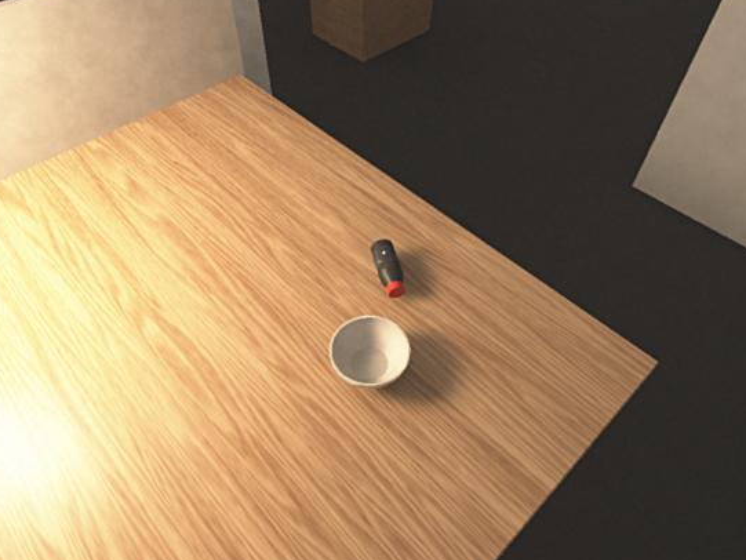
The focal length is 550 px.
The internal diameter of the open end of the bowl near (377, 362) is 11.6cm.
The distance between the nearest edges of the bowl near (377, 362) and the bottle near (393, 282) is 6.8cm.
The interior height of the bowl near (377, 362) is 4.3cm.
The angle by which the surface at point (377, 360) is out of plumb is 90°.
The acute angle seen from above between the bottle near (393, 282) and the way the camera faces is 14°.
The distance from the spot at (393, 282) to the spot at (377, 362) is 14.2cm.
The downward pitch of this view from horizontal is 51°.
